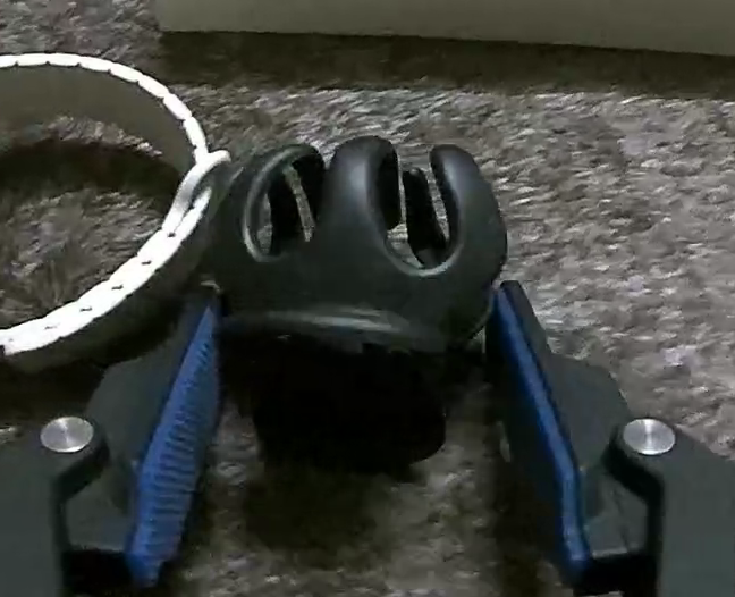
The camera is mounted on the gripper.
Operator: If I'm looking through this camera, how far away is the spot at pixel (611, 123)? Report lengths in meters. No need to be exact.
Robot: 0.17 metres
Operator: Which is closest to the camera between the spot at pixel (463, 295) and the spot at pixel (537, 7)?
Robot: The spot at pixel (463, 295)
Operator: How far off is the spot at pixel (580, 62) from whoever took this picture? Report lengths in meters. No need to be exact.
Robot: 0.18 metres
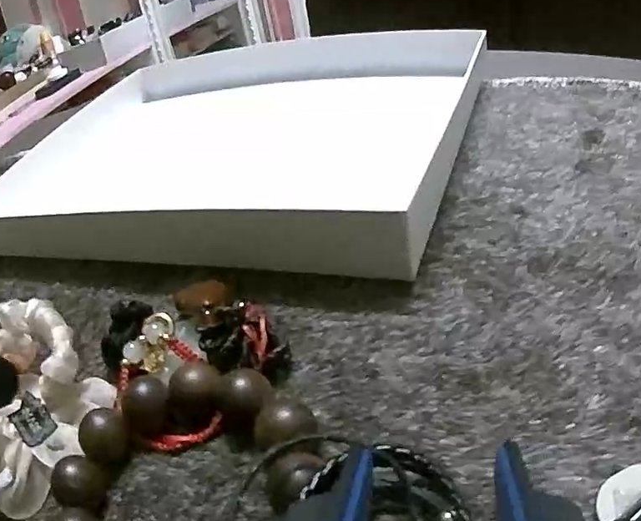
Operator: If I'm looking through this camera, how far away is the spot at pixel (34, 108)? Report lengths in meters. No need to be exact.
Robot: 1.33 metres
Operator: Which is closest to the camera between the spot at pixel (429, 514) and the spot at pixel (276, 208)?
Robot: The spot at pixel (429, 514)
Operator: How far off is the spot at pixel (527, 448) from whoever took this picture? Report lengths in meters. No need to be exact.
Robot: 0.13 metres
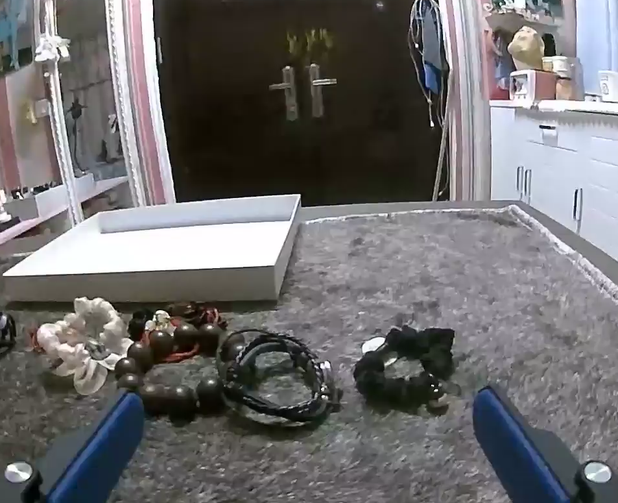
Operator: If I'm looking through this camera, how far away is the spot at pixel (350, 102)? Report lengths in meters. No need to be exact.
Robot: 1.88 metres
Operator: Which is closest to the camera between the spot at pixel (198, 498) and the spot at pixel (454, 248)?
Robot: The spot at pixel (198, 498)
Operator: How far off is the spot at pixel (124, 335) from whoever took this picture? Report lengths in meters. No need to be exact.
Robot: 0.29 metres
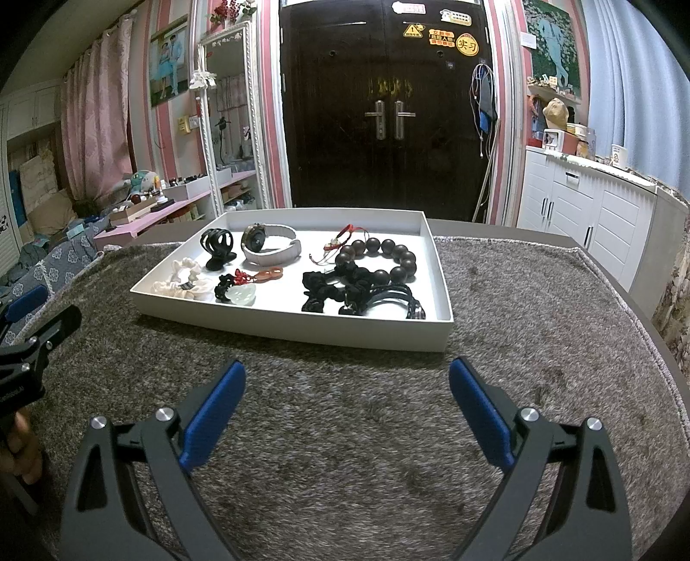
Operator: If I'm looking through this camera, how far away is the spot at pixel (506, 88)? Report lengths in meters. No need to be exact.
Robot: 1.08 metres
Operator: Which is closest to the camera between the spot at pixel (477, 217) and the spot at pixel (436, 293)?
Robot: The spot at pixel (436, 293)
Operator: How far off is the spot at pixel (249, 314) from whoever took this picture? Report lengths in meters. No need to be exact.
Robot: 0.20 metres
